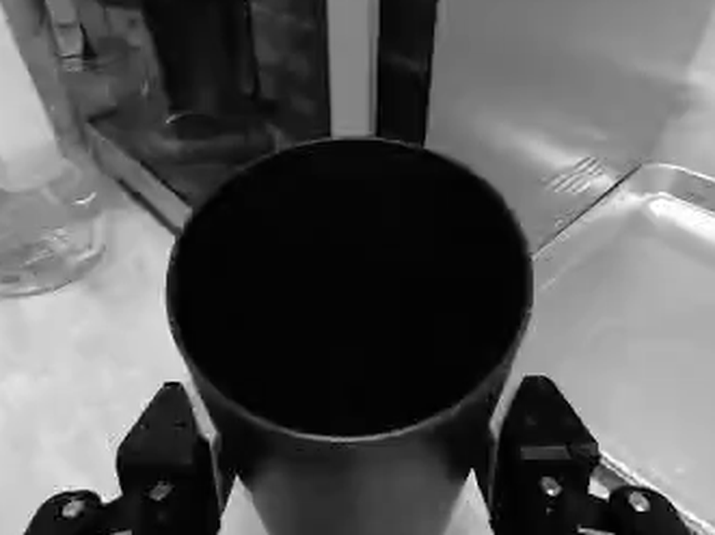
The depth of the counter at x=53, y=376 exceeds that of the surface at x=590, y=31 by 2.6 inches.
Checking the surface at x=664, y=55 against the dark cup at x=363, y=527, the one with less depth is the dark cup at x=363, y=527.
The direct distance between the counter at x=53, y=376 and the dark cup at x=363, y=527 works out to 11.3 inches.
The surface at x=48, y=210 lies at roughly 13.8 inches from the camera.
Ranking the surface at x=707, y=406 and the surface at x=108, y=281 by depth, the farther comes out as the surface at x=108, y=281.
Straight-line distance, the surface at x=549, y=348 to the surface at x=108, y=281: 12.9 inches.
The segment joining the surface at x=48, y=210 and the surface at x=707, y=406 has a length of 17.5 inches.
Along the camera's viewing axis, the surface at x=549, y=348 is 13.7 inches out.
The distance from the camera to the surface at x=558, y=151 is 12.4 inches.
